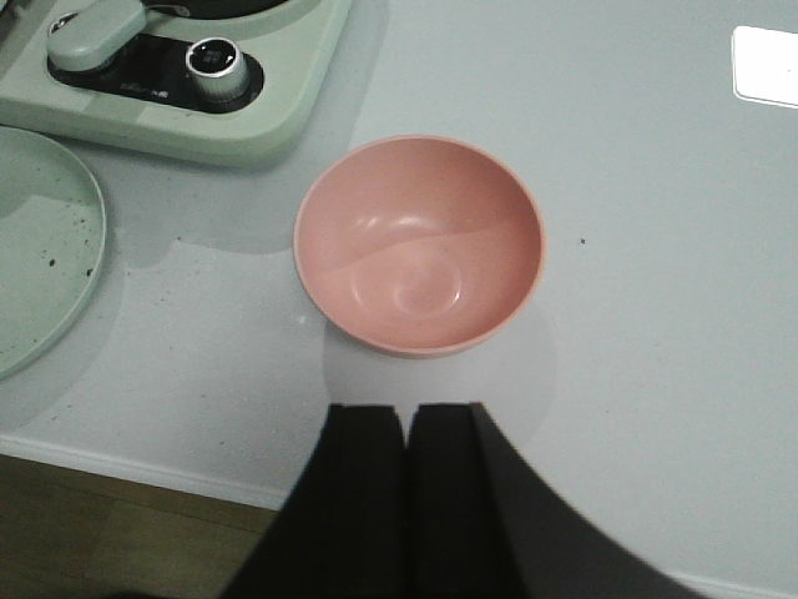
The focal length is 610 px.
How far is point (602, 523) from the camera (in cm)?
30.7
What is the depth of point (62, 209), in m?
0.384
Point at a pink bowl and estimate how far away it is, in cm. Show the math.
Position in the image: (419, 243)
Opposite edges: (338, 325), (499, 163)
Size in pixels = sqrt((499 - 338)^2 + (325 - 163)^2) = 228 px
True size ≈ 12.8 cm
Depth = focal length * true size / size in pixels = 610 * 12.8 / 228 = 34.2 cm
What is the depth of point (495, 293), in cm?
34.9
